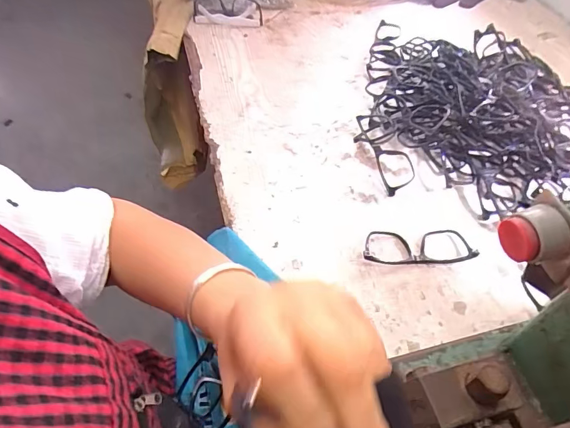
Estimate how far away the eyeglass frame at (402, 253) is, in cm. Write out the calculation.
Endpoints: (363, 255), (478, 252)
Real span ≈ 15.8 cm
Apparent span = √((478 - 363)² + (255 - 252)²) = 115 px
Focal length ≈ 410 px
Depth = focal length × real span / apparent span = 410 × 15.8 / 115 = 56.3 cm
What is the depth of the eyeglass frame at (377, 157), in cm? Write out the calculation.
Endpoints: (360, 115), (404, 186)
Real span ≈ 13.6 cm
Apparent span = √((404 - 360)² + (186 - 115)²) = 84 px
Depth = focal length × real span / apparent span = 410 × 13.6 / 84 = 66.4 cm
